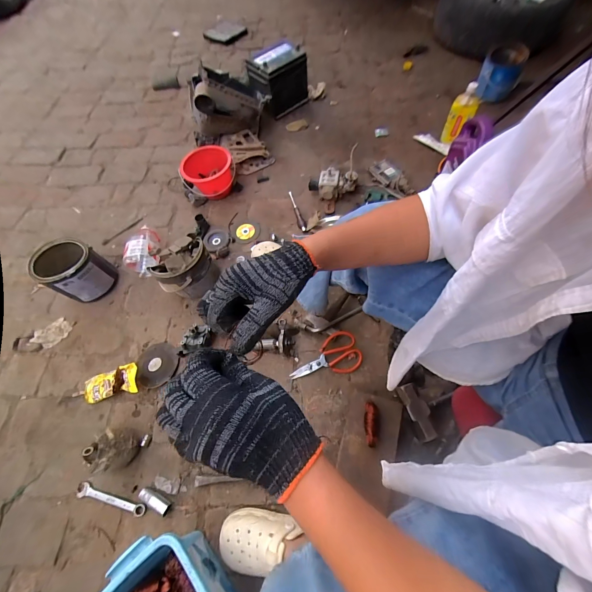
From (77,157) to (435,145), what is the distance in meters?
1.477

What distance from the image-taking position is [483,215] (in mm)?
276

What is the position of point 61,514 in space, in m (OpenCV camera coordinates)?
(-0.533, 0.496, 0.674)

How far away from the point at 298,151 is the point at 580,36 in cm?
176.8

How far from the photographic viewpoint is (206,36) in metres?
1.497

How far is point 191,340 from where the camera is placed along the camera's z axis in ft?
2.523

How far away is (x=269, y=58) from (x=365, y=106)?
479 mm

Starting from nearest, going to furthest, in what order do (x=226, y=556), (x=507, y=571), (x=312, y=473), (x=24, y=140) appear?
1. (x=312, y=473)
2. (x=507, y=571)
3. (x=226, y=556)
4. (x=24, y=140)

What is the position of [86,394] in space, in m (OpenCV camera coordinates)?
(-0.555, 0.260, 0.774)

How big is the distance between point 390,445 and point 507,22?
192.2 cm

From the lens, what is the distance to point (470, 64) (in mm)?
1252

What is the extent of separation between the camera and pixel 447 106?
1203mm

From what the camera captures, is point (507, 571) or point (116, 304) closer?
point (507, 571)

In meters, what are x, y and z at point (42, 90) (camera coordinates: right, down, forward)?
(-1.228, -0.999, 1.376)

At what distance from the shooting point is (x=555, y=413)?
1.160 ft

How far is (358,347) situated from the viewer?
2.653 feet

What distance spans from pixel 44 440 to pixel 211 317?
2.591ft

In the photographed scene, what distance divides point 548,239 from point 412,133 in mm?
1151

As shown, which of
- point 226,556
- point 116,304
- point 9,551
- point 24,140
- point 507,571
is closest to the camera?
point 507,571

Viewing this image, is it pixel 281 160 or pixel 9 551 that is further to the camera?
pixel 281 160

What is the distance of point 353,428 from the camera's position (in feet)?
2.177

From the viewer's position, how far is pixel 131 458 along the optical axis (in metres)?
0.705

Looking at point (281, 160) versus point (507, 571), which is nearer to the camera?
point (507, 571)
